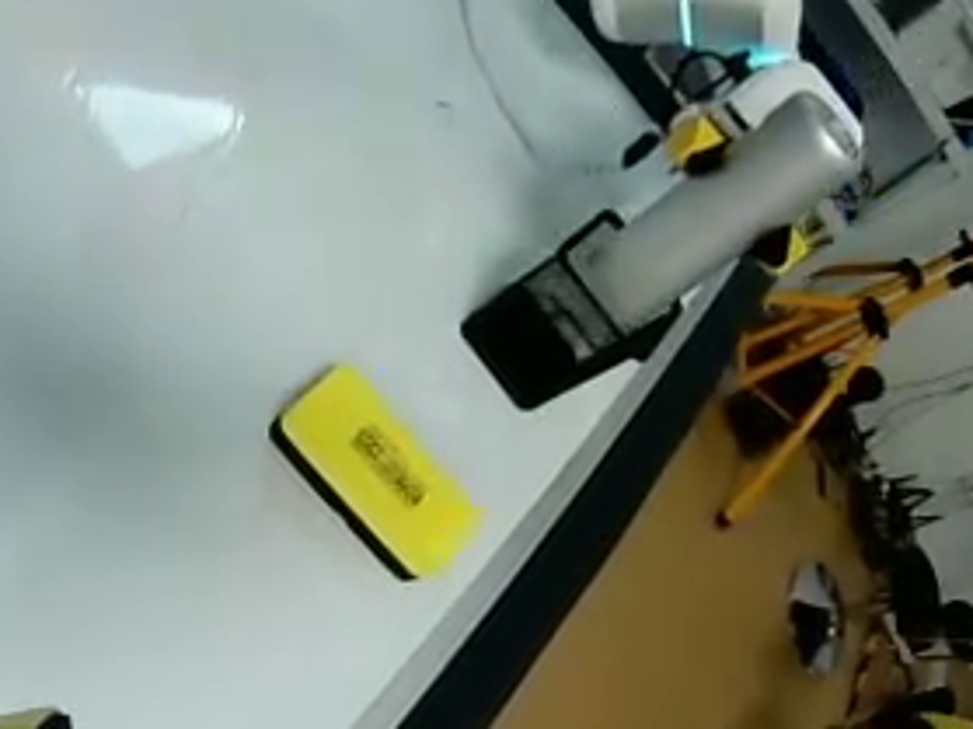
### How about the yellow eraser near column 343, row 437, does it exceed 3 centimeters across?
yes

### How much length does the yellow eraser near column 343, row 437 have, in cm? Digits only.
11

